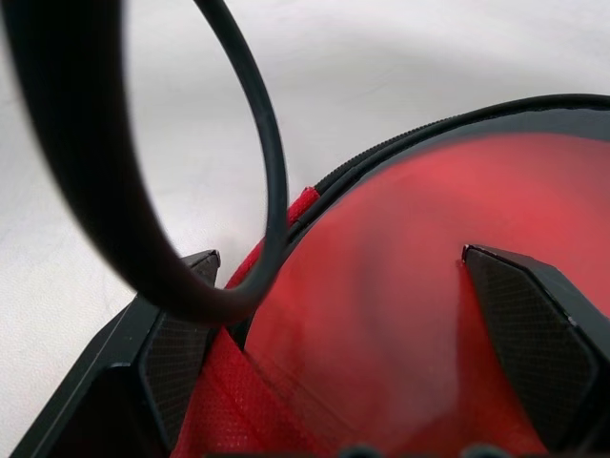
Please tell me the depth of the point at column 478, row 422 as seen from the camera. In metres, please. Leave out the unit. 0.082
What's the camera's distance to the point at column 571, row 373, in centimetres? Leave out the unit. 6.3
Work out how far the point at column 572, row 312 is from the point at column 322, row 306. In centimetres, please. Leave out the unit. 5.3
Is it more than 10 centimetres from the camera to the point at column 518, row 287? No
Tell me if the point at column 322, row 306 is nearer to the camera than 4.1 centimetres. No
